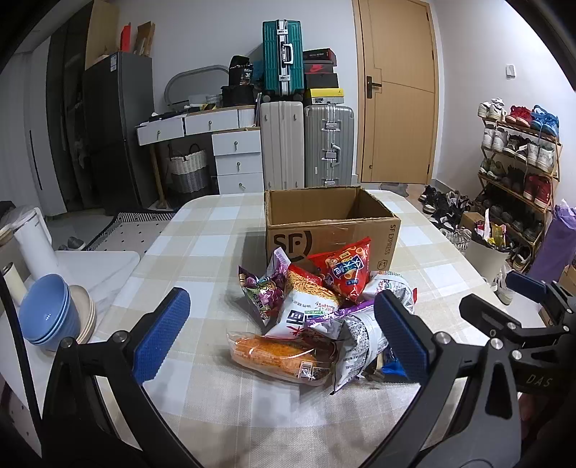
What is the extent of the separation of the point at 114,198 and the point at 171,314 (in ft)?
8.451

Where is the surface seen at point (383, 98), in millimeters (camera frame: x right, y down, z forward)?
(1147, -1483, 2025)

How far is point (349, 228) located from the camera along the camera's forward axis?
0.300 metres

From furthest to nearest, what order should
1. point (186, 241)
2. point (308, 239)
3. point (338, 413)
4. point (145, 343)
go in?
point (186, 241), point (308, 239), point (338, 413), point (145, 343)

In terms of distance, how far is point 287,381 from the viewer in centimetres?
20.6

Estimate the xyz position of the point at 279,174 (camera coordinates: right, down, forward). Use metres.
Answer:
(-0.033, -0.431, 1.763)

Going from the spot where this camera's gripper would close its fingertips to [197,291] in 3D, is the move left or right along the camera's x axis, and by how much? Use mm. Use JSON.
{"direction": "left", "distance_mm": 147}

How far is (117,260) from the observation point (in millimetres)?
568

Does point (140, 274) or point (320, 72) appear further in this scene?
point (320, 72)

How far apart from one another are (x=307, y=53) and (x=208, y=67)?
3.168 feet

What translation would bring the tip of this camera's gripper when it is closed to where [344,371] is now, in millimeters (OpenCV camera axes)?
(53, 89, 26)

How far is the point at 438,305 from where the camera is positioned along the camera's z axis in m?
0.266

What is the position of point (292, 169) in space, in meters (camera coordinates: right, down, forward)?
(0.074, -0.471, 1.741)

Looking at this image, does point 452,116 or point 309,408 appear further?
point 452,116

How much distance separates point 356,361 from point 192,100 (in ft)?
7.598

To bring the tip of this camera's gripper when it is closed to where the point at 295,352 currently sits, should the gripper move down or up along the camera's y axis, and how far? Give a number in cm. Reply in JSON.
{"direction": "down", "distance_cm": 9.7}

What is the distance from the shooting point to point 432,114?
6.765 ft

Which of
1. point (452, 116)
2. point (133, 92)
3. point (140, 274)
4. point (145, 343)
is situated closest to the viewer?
point (145, 343)

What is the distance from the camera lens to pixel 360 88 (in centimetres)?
199.0

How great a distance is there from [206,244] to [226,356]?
286 mm

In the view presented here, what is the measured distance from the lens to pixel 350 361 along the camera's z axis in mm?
158

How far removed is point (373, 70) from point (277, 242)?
8.491ft

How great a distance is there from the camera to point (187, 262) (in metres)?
0.416

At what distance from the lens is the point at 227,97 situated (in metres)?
1.499

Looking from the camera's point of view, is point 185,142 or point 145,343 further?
point 185,142

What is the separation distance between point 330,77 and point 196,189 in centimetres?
154.4

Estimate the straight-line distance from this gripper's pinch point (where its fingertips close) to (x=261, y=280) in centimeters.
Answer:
17.4
